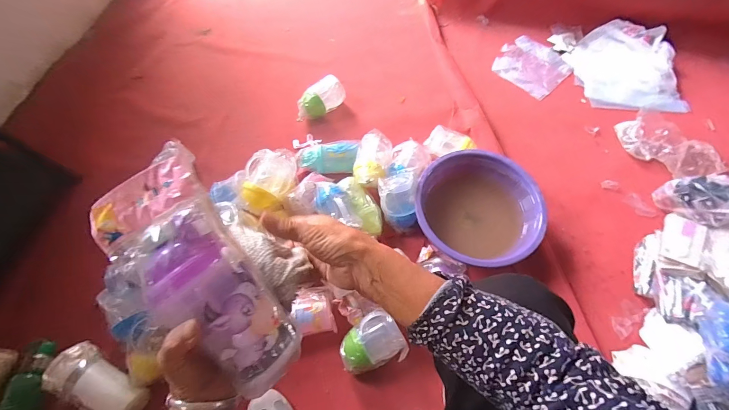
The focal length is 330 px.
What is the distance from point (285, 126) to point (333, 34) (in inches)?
16.28

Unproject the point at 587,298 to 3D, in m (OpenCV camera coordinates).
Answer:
(0.507, 0.214, 0.747)

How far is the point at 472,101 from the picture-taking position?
3.266ft

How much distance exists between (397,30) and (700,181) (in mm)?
946

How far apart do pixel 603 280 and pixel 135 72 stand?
4.822 feet

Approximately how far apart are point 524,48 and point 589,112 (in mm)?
310

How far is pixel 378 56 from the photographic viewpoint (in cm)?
110.8

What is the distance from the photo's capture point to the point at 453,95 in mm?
1019

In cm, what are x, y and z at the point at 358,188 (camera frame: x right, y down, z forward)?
(-1.5, -4.2, 81.8)

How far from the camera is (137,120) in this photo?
1002 millimetres

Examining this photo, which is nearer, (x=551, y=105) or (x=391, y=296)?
(x=391, y=296)

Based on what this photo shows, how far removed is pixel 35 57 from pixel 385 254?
163.0 cm

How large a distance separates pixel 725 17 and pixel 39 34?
233.4 cm

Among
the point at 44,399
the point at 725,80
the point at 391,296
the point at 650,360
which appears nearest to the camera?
the point at 391,296

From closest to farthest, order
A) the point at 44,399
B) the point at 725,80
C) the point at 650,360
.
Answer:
the point at 650,360 → the point at 44,399 → the point at 725,80

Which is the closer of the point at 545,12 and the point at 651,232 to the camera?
the point at 651,232

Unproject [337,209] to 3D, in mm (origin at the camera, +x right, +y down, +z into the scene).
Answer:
(-60, 11, 731)

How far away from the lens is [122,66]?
1.072 meters

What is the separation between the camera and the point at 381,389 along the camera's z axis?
0.705 metres

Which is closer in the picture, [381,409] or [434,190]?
[381,409]

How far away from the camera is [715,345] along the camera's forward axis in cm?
56.2

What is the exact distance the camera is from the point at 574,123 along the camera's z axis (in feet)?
3.168

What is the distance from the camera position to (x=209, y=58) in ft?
3.732
